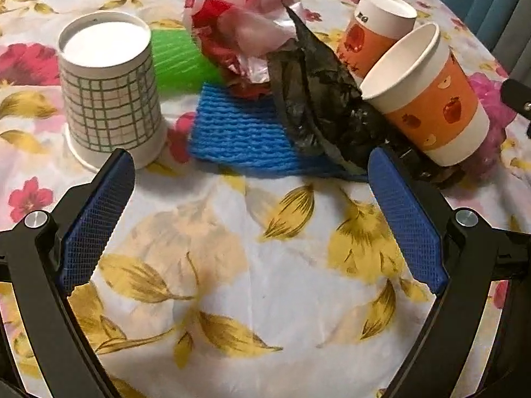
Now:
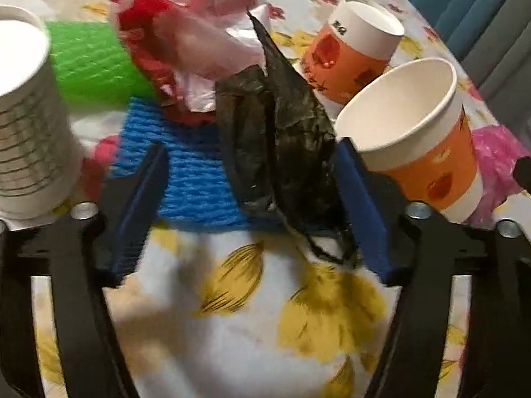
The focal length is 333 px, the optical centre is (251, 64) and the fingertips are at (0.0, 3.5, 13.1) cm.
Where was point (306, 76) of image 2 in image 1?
[340, 59]
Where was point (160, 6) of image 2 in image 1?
[222, 7]
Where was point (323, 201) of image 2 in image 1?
[357, 144]
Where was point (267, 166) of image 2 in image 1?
[308, 110]
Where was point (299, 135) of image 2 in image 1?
[328, 84]
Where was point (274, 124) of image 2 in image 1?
[306, 71]
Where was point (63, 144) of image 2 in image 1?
[156, 112]
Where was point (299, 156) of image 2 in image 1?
[330, 101]
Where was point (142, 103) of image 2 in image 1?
[211, 86]
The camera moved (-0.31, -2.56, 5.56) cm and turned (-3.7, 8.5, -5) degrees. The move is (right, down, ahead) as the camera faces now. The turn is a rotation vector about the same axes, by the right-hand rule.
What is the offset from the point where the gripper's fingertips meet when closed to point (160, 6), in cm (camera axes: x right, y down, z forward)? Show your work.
In image 1: (222, 7)
Lens distortion: too large to triangulate
Depth by eye ≈ 14.7 cm
Right of the camera ≈ -4.2 cm
Down from the camera ≈ -2.7 cm
From the fingertips = (right, down, depth) − fingertips = (-4.2, -2.7, 14.7) − (0.0, 3.5, 13.1) = (-4.2, -6.2, 1.6) cm
Between the fingers? no
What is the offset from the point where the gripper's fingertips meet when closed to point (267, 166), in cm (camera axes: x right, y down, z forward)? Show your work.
In image 1: (308, 110)
Lens distortion: small
Corrected for the turn = (308, 110) rotated by (3.7, -8.5, 5) degrees = (255, 90)
Parallax in y = 90 − 166 = -76 px
Pixels from centre = 90 − 64 = 26 px
Depth = (focal length × move down − pixels from centre × move ahead) ÷ parallax = (333 × (-2.56) − 26 × 5.56) ÷ (-76) = (-852.48 − 144.56) ÷ (-76) = -997.04 ÷ (-76) = 13.1 cm
Right of the camera = (x − centre x) × depth ÷ focal length = (267 − 251) × 13.1 ÷ 333 = 0.6 cm
Down from the camera = (y − centre y) × depth ÷ focal length = (166 − 64) × 13.1 ÷ 333 = 4.0 cm
From the fingertips = (right, down, depth) − fingertips = (0.6, 4.0, 13.1) − (0.0, 3.5, 13.1) = (0.6, 0.5, 0.0) cm
Between the fingers? yes
